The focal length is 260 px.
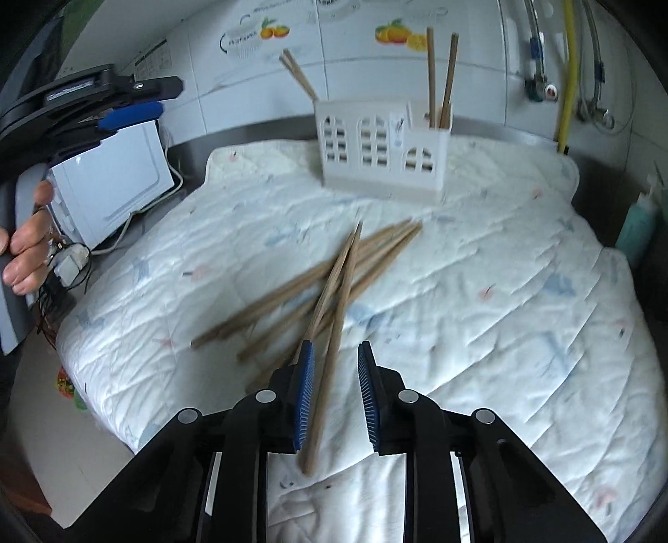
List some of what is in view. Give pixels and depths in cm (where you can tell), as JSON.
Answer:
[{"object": "white quilted cloth", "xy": [480, 292], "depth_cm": 19.6}, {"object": "white utensil holder", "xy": [382, 150], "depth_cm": 30.3}, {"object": "tiled wall", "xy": [472, 63]}]

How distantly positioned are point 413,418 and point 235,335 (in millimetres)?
160

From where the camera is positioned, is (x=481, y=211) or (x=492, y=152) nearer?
(x=481, y=211)

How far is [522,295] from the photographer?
18.6 centimetres

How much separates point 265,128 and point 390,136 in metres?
0.301

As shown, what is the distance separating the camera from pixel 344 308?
0.655 ft

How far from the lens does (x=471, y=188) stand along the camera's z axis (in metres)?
0.360

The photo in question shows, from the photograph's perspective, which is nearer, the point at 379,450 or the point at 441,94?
the point at 379,450

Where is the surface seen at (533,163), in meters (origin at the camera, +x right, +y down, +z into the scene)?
(0.350, -0.210, 0.309)

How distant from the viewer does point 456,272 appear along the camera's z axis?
0.714 feet

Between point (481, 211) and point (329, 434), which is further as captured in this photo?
point (481, 211)

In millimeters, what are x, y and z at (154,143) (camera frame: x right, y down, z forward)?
(-438, -346, 445)

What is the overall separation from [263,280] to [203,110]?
537 mm

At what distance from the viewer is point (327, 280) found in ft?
0.733

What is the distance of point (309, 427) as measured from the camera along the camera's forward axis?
0.435 feet

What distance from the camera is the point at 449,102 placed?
0.716 feet

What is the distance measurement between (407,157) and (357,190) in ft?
0.310

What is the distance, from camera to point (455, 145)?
0.351 meters
